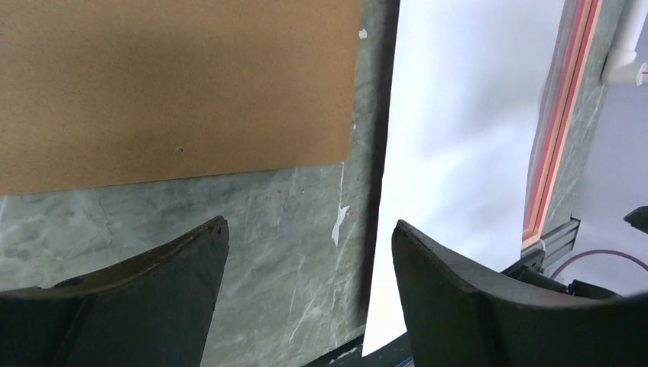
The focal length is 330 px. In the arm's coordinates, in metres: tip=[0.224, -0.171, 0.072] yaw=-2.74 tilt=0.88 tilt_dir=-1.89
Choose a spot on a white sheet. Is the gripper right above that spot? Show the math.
White sheet: at (475, 45)
Where the gripper would land: (247, 192)
Offset right in the image ≈ 0.223 m
Offset up in the image ≈ 0.101 m
Image right, in the arm's axes = (cos(yaw), sin(yaw)) = (cos(-2.74), sin(-2.74)) = (-0.920, -0.391)
Image up, in the arm's axes = (-sin(yaw), cos(yaw)) = (0.391, -0.920)
Move = offset right × image right + offset up × image up = 0.223 × (-0.920, -0.391) + 0.101 × (0.391, -0.920) = (-0.166, -0.180) m
Target = tip + move = (0.224, -0.171) + (-0.166, -0.180) = (0.058, -0.351) m
Distance to move = √((-0.166)² + (-0.180)²) = 0.245 m
Lined up (within 0.02 m)? 0.245 ≥ 0.02, so no
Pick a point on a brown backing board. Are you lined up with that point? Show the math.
Brown backing board: at (160, 89)
Where the gripper would land: (247, 192)
Offset right in the image ≈ -0.043 m
Offset up in the image ≈ 0.058 m
Image right, in the arm's axes = (cos(yaw), sin(yaw)) = (cos(-2.74), sin(-2.74)) = (-0.920, -0.391)
Image up, in the arm's axes = (-sin(yaw), cos(yaw)) = (0.391, -0.920)
Move = offset right × image right + offset up × image up = -0.043 × (-0.920, -0.391) + 0.058 × (0.391, -0.920) = (0.062, -0.037) m
Target = tip + move = (0.224, -0.171) + (0.062, -0.037) = (0.286, -0.208) m
Distance to move = √(0.062² + (-0.037)²) = 0.072 m
Lined up (within 0.02 m)? 0.072 ≥ 0.02, so no
